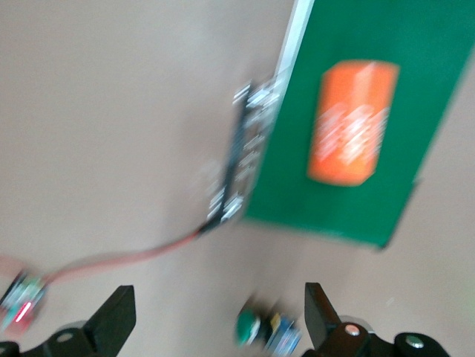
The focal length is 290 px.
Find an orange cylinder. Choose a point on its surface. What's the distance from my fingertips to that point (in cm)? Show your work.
Where the fingertips would meet: at (221, 290), depth ~ 16.4 cm
Orange cylinder: at (357, 91), depth ~ 22.0 cm
Forward = object depth - fingertip depth = 22.0 - 16.4 = 5.6 cm
Right of the fingertips ~ 10.1 cm
Down from the fingertips ~ -13.2 cm
Total distance = sqrt(forward**2 + right**2 + down**2) = sqrt(5.6**2 + 10.1**2 + (-13.2)**2) = 17.5 cm
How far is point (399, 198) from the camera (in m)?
0.27
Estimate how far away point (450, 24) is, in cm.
22.5
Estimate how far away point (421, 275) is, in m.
0.39
